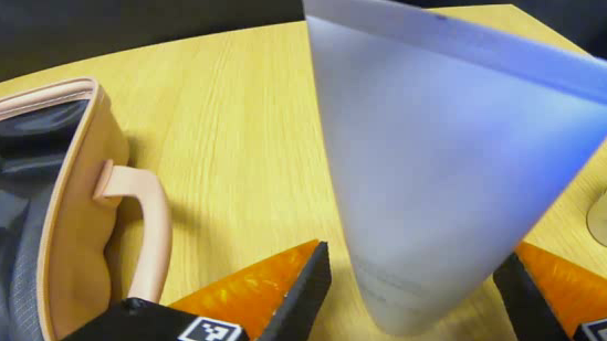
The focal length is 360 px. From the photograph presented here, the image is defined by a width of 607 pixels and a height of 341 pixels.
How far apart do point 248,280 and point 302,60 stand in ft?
0.99

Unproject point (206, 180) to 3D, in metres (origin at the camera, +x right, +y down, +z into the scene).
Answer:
(-0.075, 0.011, 0.267)

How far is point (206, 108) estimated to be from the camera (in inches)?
12.86

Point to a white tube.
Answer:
(431, 163)

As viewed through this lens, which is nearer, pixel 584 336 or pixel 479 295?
pixel 584 336

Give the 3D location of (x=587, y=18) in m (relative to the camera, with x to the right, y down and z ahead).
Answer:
(0.467, -0.282, 0.397)

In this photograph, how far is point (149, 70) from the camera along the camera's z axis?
15.54 inches

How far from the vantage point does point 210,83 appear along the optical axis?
35.6cm

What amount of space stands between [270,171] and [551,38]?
17.01 inches

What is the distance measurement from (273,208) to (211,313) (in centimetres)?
14.1

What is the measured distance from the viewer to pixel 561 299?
83 mm

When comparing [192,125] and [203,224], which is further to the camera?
[192,125]

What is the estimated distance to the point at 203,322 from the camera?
88 mm

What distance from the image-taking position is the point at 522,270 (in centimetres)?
10.5

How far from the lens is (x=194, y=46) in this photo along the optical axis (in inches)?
16.48

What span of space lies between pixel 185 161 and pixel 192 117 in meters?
0.06

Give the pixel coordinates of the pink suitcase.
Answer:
(44, 194)

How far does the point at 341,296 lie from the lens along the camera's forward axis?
0.19 m

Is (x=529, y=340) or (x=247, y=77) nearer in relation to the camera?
(x=529, y=340)
